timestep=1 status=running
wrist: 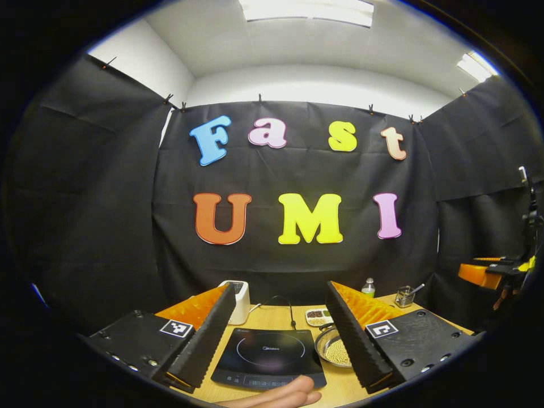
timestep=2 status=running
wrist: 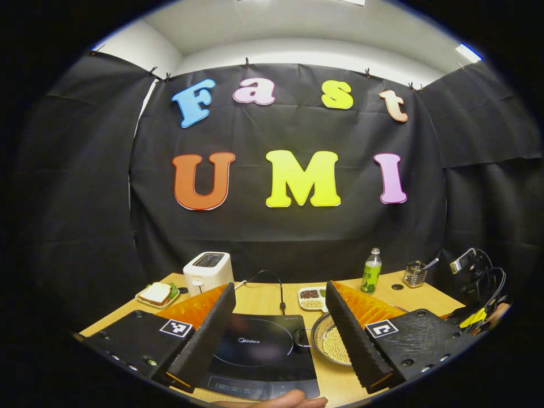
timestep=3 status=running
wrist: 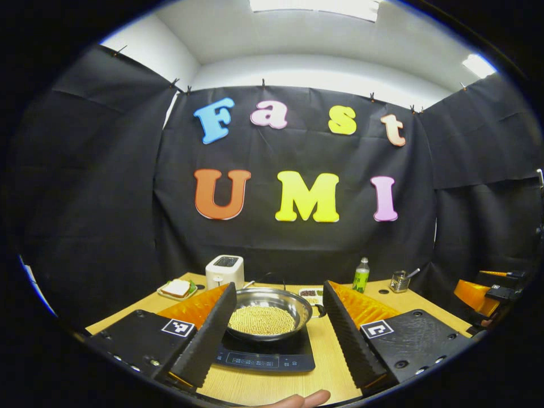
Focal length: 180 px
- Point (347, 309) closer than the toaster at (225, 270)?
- Yes.
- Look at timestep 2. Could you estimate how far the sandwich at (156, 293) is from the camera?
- 17.7 inches.
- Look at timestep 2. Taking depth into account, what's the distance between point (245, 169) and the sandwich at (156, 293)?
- 27.4 inches.
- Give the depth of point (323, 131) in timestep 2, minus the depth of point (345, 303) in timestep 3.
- 28.7 inches.
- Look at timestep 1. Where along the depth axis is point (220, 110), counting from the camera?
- 42.8 inches.
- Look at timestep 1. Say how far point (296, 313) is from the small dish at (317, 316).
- 4.5 inches.
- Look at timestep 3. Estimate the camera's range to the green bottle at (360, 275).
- 24.8 inches.
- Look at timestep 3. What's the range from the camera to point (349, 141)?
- 39.2 inches.
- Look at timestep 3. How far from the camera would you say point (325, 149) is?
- 39.2 inches.
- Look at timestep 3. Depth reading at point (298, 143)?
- 39.5 inches.
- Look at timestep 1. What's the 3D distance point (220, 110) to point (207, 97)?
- 29.5 inches.
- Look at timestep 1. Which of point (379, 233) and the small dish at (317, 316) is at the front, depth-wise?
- The small dish at (317, 316).
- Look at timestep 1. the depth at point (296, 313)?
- 27.4 inches.
